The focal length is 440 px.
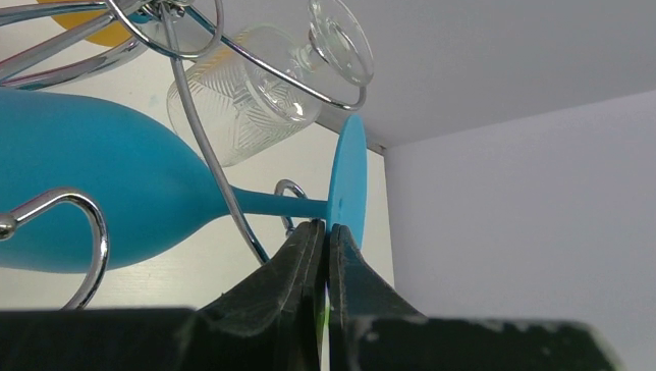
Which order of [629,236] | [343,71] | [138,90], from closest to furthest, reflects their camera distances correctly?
1. [343,71]
2. [138,90]
3. [629,236]

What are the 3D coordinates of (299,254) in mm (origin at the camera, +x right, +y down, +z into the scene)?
(-7, 17, 110)

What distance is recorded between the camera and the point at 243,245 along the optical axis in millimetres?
632

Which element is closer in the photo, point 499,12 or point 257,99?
point 257,99

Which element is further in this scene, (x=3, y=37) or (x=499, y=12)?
(x=499, y=12)

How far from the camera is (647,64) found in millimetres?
756

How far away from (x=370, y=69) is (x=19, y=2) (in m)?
0.385

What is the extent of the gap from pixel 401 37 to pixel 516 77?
0.901 feet

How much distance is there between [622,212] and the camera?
0.844 metres

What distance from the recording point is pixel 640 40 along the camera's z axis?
2.233ft

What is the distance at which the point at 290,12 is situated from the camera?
0.585m

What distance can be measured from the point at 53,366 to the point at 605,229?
1005 mm

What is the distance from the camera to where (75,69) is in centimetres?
23.8

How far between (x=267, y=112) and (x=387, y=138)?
2.784ft

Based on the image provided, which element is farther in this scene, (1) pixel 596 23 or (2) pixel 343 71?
(1) pixel 596 23

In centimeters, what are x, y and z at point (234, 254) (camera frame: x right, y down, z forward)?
(-12.8, 9.5, 61.4)

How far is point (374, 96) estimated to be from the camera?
33.45 inches

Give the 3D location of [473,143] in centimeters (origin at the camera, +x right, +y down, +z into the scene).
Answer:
(34.2, -10.0, 103.0)

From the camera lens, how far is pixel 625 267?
827 millimetres

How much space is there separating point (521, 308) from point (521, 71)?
486 millimetres

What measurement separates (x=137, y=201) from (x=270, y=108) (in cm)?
11.0

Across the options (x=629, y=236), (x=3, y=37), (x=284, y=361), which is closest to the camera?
(x=284, y=361)

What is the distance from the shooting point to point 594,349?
3.2cm
